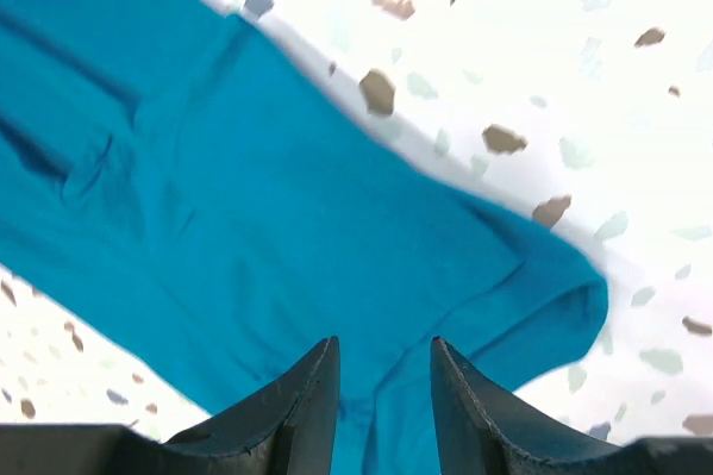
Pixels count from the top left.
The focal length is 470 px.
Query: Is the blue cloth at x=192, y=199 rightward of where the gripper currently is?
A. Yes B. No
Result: B
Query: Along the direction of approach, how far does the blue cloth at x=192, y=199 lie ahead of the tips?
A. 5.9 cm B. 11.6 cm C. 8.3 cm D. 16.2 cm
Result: B
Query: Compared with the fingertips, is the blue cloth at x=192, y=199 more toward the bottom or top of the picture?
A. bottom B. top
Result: B
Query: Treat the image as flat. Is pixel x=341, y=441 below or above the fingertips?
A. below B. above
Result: A
